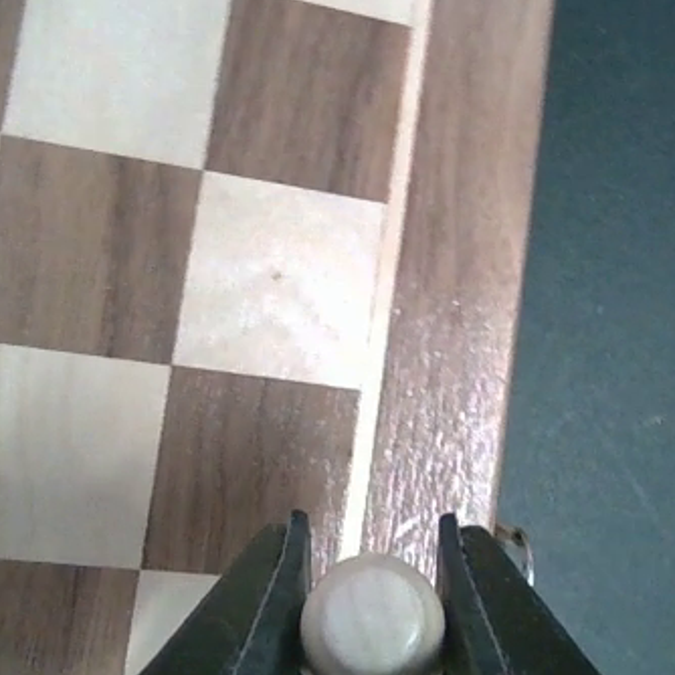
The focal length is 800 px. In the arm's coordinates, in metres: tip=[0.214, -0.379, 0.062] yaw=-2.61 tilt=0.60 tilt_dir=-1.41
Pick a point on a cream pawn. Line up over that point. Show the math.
Cream pawn: pixel (372, 631)
Where the gripper would land: (376, 566)
Offset right in the image ≈ -0.008 m
Offset up in the image ≈ 0.001 m
Image right, in the arm's axes = (cos(yaw), sin(yaw)) = (cos(-2.61), sin(-2.61)) = (-0.862, -0.507)
Image up, in the arm's axes = (-sin(yaw), cos(yaw)) = (0.507, -0.862)
Move = offset right × image right + offset up × image up = -0.008 × (-0.862, -0.507) + 0.001 × (0.507, -0.862) = (0.007, 0.003) m
Target = tip + move = (0.214, -0.379) + (0.007, 0.003) = (0.221, -0.376) m
Length of the move = √(0.007² + 0.003²) = 0.008 m
Lined up already (within 0.02 m)? 0.008 < 0.02, so yes
